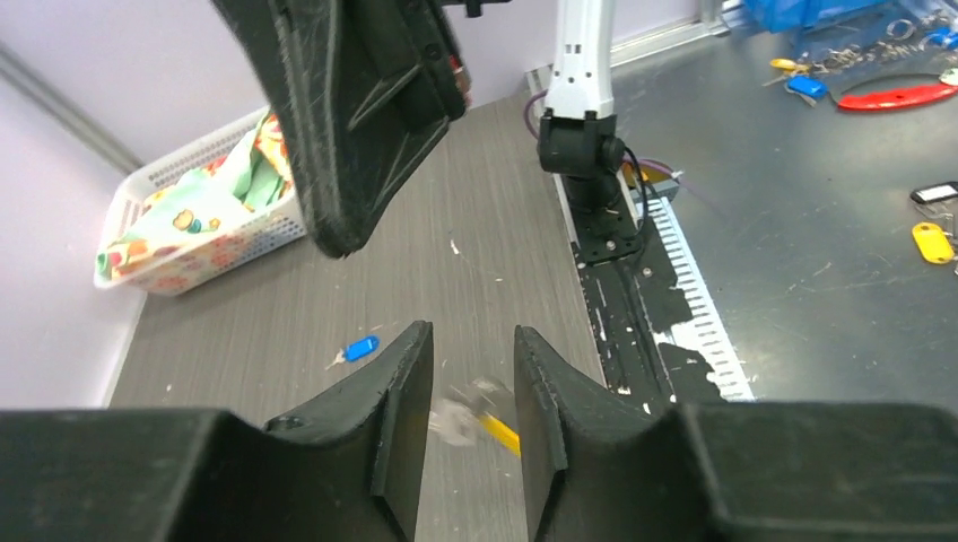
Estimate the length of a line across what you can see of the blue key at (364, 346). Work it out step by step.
Real size ≈ 5.1 cm
Opposite edges: (344, 357), (379, 339)
Size in pixels = √((379 - 344)² + (357 - 339)²) = 39 px
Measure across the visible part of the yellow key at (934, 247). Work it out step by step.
Real size ≈ 4.6 cm
Opposite edges: (922, 222), (943, 263)
Size in pixels = √((943 - 922)² + (263 - 222)²) = 46 px
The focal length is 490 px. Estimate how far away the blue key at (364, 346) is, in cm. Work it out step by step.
Distance = focal length × real size / size in pixels = 490 × 5.1 / 39 = 64.1 cm
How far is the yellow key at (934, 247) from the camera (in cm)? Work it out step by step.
Distance = focal length × real size / size in pixels = 490 × 4.6 / 46 = 49.0 cm
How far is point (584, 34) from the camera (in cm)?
47.0
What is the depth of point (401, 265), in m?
0.683
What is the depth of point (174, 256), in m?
0.687
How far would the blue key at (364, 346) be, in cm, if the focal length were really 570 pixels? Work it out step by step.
Distance = focal length × real size / size in pixels = 570 × 5.1 / 39 = 74.5 cm
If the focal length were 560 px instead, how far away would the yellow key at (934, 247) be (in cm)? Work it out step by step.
Distance = focal length × real size / size in pixels = 560 × 4.6 / 46 = 56.0 cm
